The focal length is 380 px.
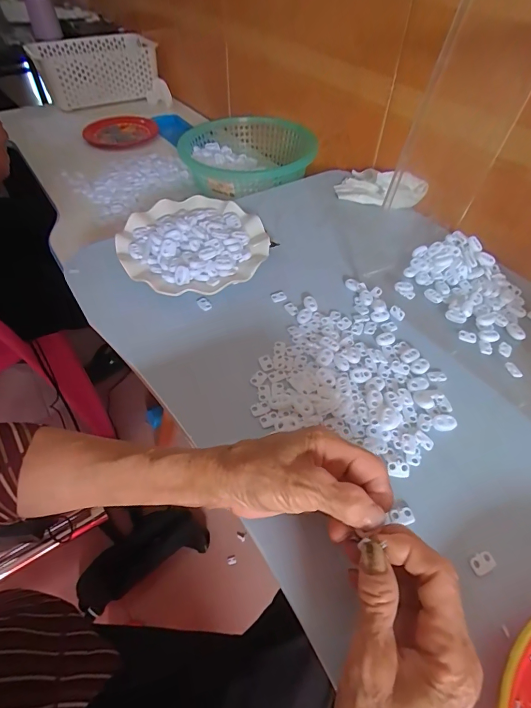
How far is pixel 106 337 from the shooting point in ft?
1.46

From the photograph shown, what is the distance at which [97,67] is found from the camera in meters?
1.21

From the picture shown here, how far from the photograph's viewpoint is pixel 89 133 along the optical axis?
35.68 inches

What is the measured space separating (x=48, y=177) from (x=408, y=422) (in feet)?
3.32

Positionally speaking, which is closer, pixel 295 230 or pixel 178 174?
pixel 295 230

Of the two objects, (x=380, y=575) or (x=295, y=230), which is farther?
(x=295, y=230)

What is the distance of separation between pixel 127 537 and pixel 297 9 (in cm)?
133.7

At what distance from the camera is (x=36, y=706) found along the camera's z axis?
30.9 cm

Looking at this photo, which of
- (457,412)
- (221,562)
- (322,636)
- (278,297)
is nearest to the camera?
(322,636)

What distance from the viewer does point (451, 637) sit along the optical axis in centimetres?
19.4

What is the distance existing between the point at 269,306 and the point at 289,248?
112mm

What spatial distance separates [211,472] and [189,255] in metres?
0.29

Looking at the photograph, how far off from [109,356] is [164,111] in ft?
2.51

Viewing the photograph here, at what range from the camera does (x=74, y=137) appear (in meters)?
0.93

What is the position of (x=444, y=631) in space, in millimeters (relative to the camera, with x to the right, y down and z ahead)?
(92, 143, 196)

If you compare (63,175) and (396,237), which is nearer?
(396,237)

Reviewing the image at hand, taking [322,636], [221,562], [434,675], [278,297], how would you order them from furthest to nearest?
1. [221,562]
2. [278,297]
3. [322,636]
4. [434,675]

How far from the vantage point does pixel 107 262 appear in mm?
458

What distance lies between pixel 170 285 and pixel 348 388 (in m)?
0.23

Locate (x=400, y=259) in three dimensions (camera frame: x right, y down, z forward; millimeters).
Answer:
(171, -120, 486)

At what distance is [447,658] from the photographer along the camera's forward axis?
190 mm

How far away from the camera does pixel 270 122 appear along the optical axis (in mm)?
735

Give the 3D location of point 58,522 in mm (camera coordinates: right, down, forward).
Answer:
(-407, 331, 750)
